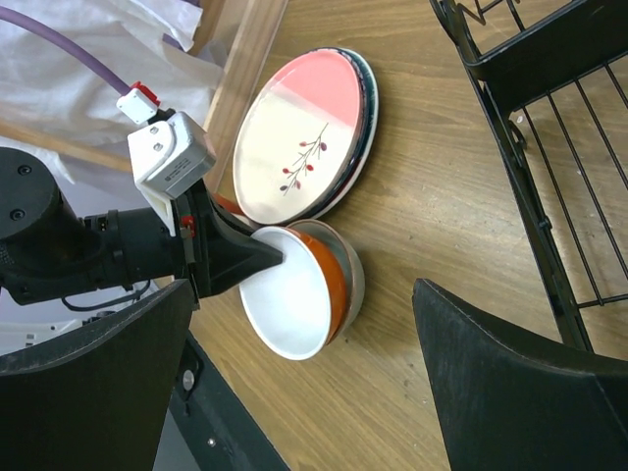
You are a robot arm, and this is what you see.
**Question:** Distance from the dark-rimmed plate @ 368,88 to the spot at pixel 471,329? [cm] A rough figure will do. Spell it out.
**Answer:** Thirty-four centimetres.

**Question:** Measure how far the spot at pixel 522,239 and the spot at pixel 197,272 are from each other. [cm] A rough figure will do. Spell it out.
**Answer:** Twenty-five centimetres.

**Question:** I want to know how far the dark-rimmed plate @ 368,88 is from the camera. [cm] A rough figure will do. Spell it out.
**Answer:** Thirty-nine centimetres.

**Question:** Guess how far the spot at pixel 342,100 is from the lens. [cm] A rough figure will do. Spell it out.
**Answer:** Forty centimetres.

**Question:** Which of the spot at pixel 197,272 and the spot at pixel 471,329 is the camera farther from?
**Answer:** The spot at pixel 197,272.

